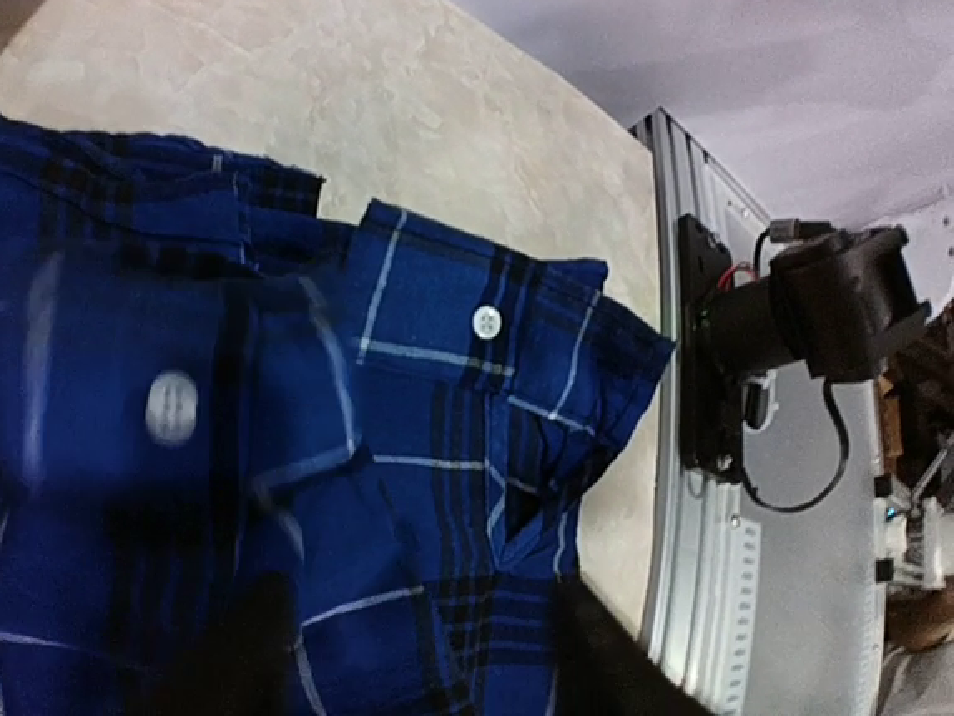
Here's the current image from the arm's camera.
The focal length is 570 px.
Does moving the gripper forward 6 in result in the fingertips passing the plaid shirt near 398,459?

Yes.

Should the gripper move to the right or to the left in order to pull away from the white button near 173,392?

Right.

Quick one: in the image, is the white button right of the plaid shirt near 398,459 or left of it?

Left.

